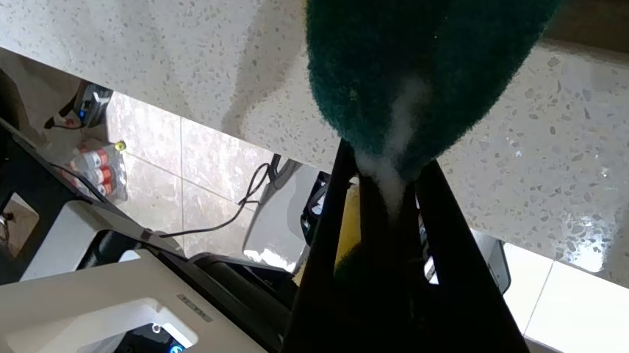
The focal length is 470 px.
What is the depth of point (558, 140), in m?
0.218
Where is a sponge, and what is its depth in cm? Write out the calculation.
Location: (432, 1)
Endpoints: (304, 9), (505, 86)
Apparent span = √((505 − 304)² + (86 − 9)²) = 215 px
Actual span ≈ 4.2 cm
Depth = focal length × actual span ÷ apparent span = 470 × 4.2 ÷ 215 = 9.2 cm
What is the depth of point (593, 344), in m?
1.147
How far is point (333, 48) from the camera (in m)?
0.092
